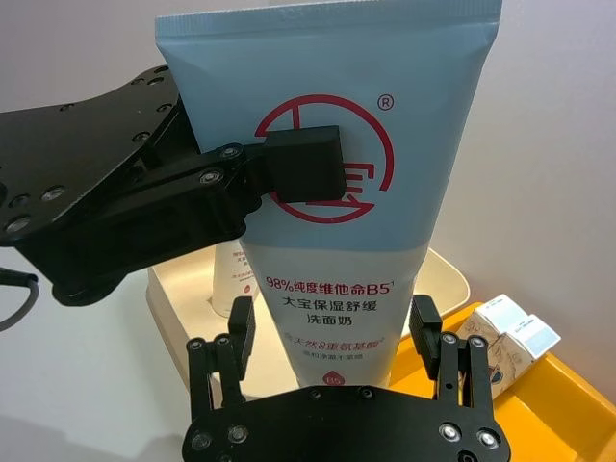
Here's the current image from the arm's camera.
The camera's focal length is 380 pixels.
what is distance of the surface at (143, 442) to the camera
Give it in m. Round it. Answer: 0.32m
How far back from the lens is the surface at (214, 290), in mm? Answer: 431mm
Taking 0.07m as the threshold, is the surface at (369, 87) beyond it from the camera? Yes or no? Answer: yes
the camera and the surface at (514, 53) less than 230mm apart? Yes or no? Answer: no
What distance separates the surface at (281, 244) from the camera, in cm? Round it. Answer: 13cm
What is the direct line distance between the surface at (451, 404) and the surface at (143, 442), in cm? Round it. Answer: 30cm
